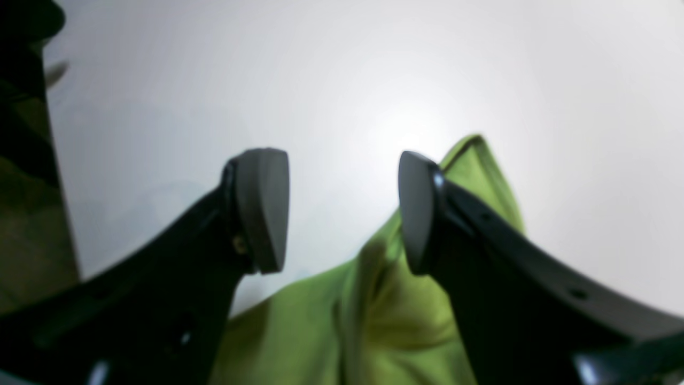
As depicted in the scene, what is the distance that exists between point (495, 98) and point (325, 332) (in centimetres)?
21.1

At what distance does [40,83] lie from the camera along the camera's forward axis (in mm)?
243

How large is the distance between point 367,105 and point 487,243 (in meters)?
0.18

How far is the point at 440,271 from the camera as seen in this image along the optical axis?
0.09m

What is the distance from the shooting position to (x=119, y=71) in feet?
0.79

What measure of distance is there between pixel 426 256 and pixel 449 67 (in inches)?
7.99

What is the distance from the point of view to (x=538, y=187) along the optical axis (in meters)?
0.21

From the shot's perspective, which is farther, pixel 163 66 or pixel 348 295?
pixel 163 66

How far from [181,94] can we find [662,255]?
1.197ft

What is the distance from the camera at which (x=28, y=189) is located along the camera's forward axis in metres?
0.99

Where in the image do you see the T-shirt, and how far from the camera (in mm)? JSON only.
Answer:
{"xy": [396, 322], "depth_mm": 170}

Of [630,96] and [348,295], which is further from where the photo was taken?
[630,96]

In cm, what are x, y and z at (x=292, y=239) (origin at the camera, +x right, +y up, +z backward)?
(-3.3, -3.1, -19.6)

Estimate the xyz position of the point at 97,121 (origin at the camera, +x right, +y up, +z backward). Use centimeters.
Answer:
(-19.0, 5.5, -22.5)

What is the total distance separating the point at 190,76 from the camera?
0.24 meters

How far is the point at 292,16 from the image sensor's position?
25.7cm

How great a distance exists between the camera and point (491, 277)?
66 mm
